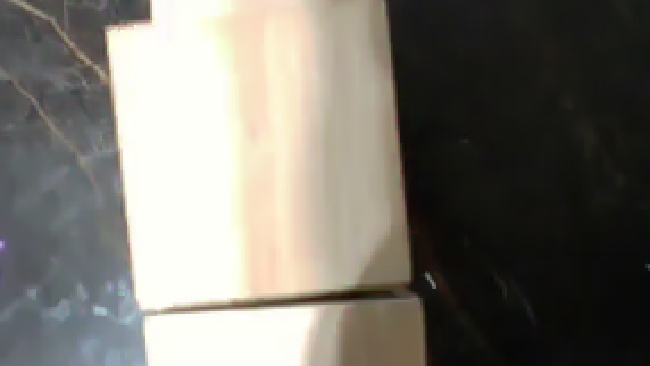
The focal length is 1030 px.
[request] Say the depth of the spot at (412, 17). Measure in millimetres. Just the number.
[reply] 337
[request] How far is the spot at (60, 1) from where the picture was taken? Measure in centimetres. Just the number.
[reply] 33.6
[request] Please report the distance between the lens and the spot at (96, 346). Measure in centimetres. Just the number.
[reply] 33.0
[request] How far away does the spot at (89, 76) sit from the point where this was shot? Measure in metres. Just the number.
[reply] 0.334
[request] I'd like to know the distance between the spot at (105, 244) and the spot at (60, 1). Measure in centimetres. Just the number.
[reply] 8.0
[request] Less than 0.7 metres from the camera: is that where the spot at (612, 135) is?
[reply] yes
